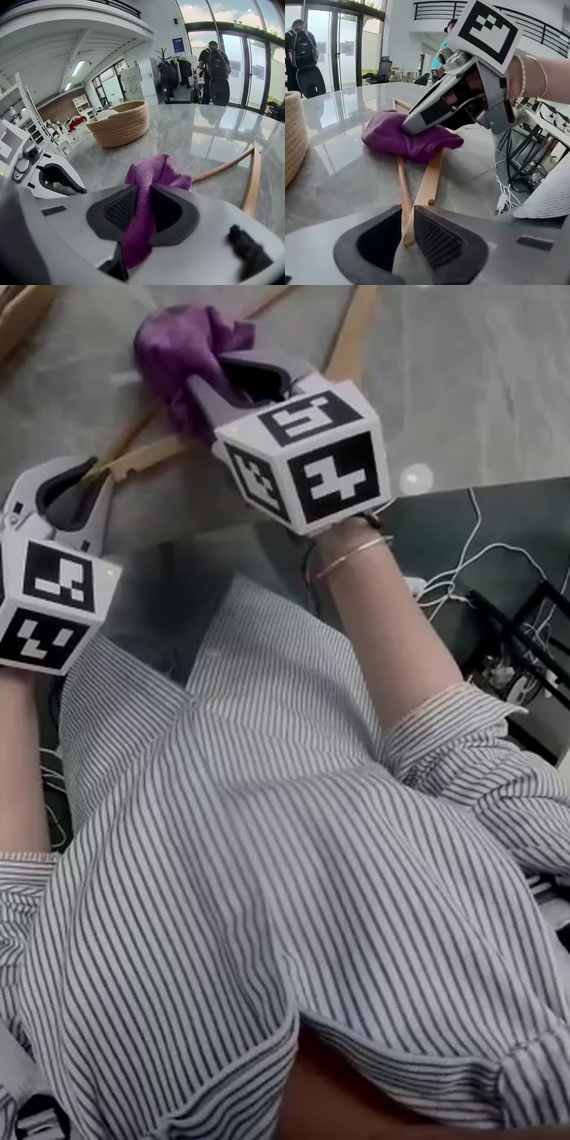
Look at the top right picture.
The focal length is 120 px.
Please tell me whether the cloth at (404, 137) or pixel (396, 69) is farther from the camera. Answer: Looks like pixel (396, 69).
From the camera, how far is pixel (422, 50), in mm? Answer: About 4622 mm.
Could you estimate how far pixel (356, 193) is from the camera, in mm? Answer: Roughly 112 mm from the viewpoint.
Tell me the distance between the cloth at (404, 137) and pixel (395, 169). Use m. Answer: Around 0.049 m, point to point.
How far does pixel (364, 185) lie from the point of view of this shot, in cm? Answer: That's 12.2 cm.
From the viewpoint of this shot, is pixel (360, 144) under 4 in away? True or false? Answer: false
